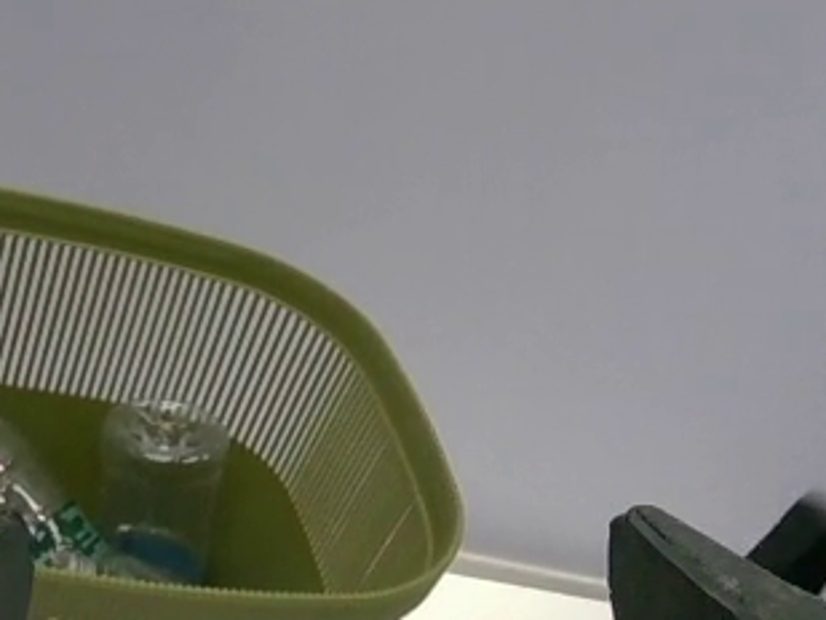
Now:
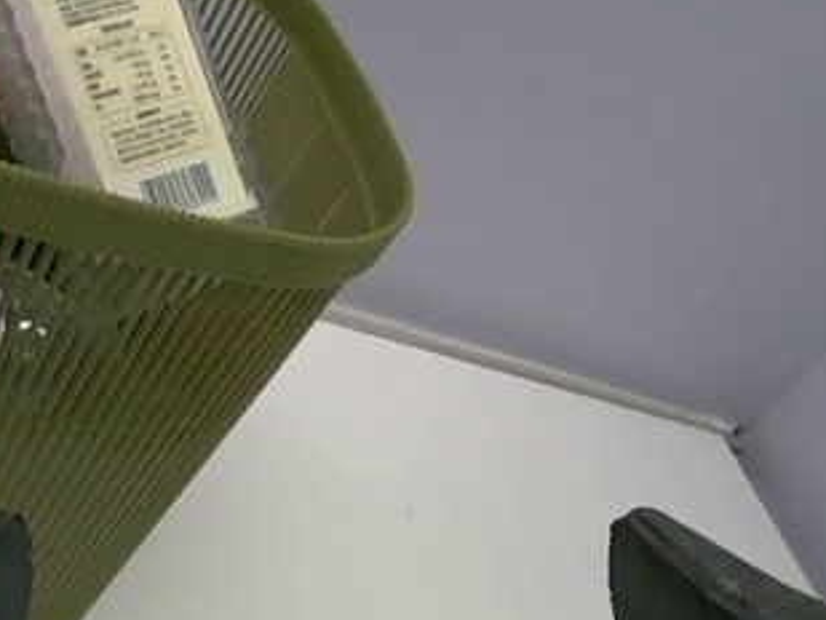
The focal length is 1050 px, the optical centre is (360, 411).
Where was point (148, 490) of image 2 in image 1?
out of view
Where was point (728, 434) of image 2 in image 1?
out of view
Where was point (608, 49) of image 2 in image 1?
[680, 311]
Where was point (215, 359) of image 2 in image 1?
out of view
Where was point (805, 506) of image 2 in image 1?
out of view
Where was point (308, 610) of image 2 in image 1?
out of view
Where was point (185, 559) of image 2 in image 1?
out of view
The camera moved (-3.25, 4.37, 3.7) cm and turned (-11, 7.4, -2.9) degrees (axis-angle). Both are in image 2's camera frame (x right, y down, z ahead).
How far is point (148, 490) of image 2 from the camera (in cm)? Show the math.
In image 1: out of view, so can't triangulate
Depth ~ 40.0 cm
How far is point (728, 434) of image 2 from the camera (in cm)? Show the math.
In image 1: out of view, so can't triangulate
Depth ~ 113.0 cm
